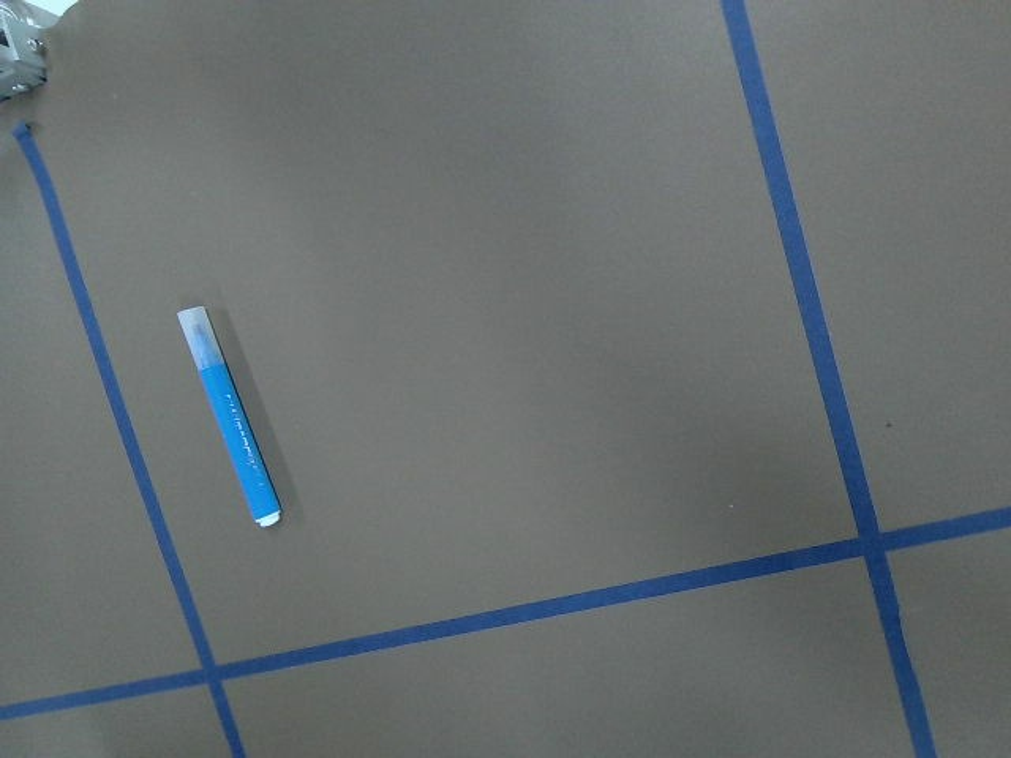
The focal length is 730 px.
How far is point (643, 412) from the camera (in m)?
0.380
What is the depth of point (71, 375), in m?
0.454
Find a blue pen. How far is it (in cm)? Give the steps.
Location: (261, 498)
Endpoints: (189, 310), (271, 524)
Size in pixels = √((271 − 189)² + (524 − 310)²) = 229 px
Actual size ≈ 13.3 cm
Depth = focal length × actual size / size in pixels = 730 × 13.3 / 229 = 42.4 cm
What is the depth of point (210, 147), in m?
0.414
